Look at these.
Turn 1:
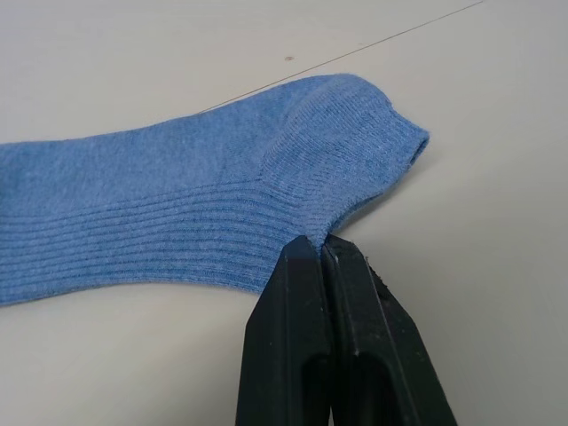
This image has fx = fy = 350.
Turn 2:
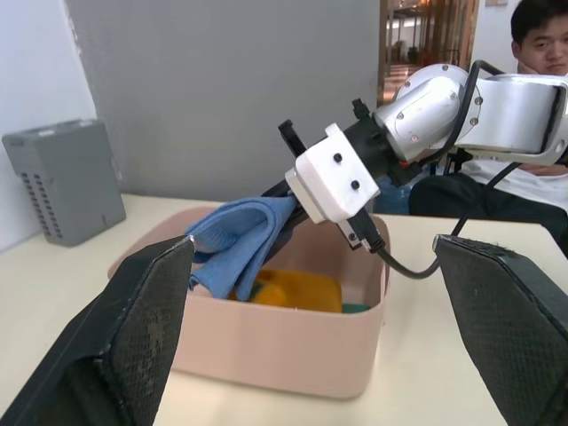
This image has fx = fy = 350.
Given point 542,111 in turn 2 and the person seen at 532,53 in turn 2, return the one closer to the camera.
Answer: point 542,111 in turn 2
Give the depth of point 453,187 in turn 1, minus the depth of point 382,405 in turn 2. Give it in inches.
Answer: -6.2 in
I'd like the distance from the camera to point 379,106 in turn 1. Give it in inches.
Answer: 4.5 in
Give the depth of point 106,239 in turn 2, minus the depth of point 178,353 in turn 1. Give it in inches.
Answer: 19.6 in
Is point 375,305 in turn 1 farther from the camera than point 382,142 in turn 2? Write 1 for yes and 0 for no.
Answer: 0
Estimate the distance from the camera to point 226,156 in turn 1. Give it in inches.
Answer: 4.9 in
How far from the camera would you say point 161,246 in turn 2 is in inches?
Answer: 3.4 in
